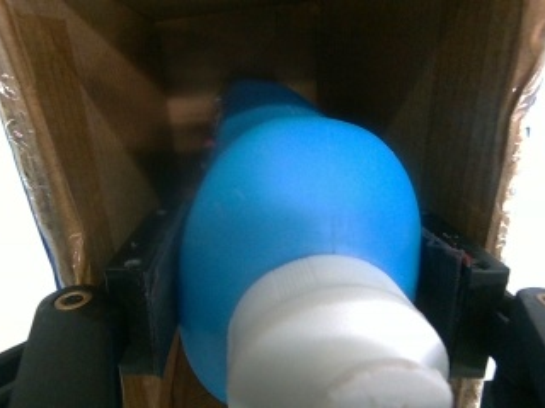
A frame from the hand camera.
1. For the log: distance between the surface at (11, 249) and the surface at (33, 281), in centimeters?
Just about 3.0 centimeters.
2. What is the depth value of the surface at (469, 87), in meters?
About 0.098 meters from the camera.
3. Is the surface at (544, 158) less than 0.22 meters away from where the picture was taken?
Nope.
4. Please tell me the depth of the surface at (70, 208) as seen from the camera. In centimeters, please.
The depth is 8.7 centimeters.
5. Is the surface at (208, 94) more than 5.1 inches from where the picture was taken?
Yep.
